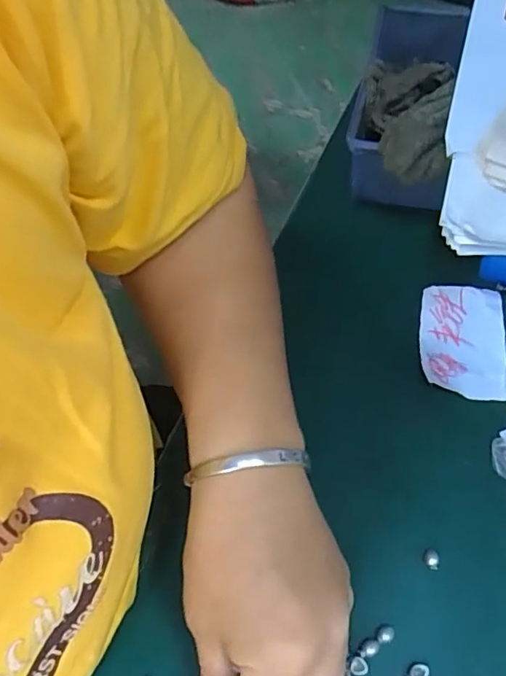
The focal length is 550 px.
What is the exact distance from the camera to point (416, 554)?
0.879 ft

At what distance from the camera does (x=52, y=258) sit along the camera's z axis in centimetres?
18.2

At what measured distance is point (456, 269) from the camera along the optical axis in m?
0.342

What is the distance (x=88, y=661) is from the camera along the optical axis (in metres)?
0.209

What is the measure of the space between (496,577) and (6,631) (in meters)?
0.219

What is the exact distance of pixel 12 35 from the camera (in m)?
0.149

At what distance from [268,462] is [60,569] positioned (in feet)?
0.278

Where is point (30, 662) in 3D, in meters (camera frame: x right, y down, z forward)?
(-0.072, 0.108, 0.186)

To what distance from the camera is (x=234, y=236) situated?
279 millimetres

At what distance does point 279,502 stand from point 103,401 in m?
0.082

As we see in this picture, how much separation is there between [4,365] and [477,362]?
257mm

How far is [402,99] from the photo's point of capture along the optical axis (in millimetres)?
353

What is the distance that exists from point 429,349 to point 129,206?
0.190m

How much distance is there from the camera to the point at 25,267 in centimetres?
17.0

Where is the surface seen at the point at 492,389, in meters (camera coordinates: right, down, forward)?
(0.143, 0.032, 0.305)

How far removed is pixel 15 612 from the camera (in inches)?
7.05

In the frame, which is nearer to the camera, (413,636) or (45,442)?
(45,442)

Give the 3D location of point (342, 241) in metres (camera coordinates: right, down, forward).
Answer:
(0.065, -0.064, 0.379)

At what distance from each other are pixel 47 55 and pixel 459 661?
0.942 feet
